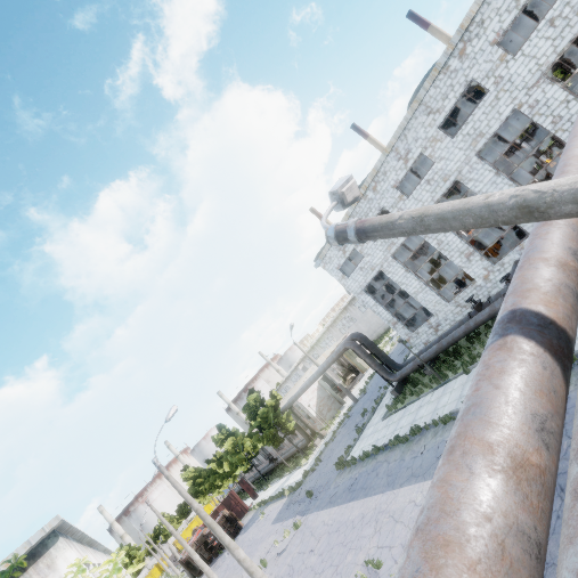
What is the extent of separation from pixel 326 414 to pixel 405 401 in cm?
2118

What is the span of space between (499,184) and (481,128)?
315cm

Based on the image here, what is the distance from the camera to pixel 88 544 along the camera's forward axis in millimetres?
30937

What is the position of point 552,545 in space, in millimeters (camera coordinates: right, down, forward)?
(5628, 5409, 7858)

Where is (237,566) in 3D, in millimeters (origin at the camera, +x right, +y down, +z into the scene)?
(-3934, 22093, 31581)

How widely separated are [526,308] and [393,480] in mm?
16831

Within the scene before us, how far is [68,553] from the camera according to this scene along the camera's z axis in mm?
17337

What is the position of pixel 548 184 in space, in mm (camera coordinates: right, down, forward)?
(1944, -787, 2545)

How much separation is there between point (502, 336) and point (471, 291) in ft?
75.4

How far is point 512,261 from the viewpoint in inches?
807

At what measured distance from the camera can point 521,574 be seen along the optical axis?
163cm

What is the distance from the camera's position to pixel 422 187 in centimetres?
2146

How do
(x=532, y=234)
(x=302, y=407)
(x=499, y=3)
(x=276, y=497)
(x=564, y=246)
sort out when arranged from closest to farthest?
(x=564, y=246) → (x=532, y=234) → (x=499, y=3) → (x=276, y=497) → (x=302, y=407)

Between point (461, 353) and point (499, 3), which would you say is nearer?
point (499, 3)

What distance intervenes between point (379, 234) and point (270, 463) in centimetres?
5563

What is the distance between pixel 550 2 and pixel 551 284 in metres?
36.6

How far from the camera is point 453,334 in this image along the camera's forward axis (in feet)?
67.8

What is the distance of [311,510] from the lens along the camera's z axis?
24.9 metres

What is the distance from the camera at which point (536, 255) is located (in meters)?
3.44

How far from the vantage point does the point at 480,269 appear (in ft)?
72.2

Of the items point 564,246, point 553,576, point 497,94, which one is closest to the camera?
point 564,246

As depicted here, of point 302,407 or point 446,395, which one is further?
point 302,407

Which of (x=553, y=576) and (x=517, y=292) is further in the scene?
(x=553, y=576)
